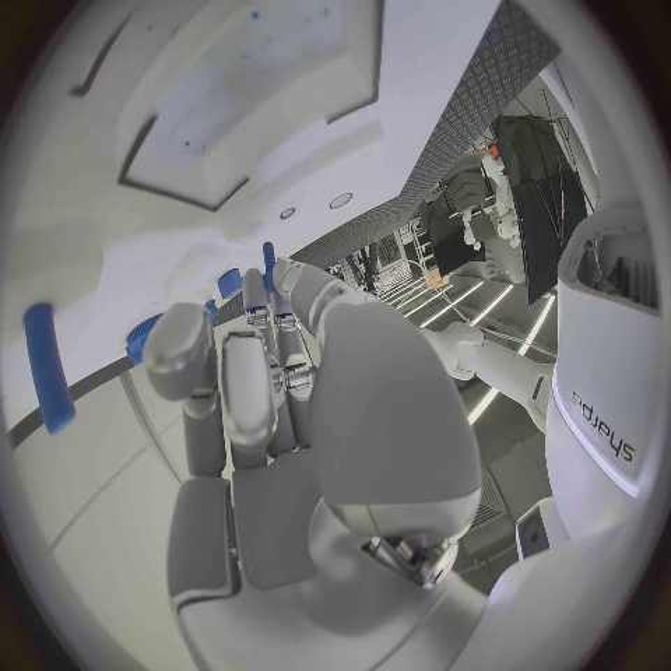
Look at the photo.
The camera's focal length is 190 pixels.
* **depth order the point at <436, 178> vs the point at <242, 255> - farther:** The point at <436, 178>.
* **the point at <399, 136> distance from viewpoint:** 3.7 inches.
* **camera depth of the point at <221, 232>:** 4.0 inches.
* **the point at <399, 141> range from camera:** 3.9 inches.
* **the point at <474, 218> z-depth:** 54.6 inches.
* **distance from camera to the point at <407, 236>:** 100.5 inches.
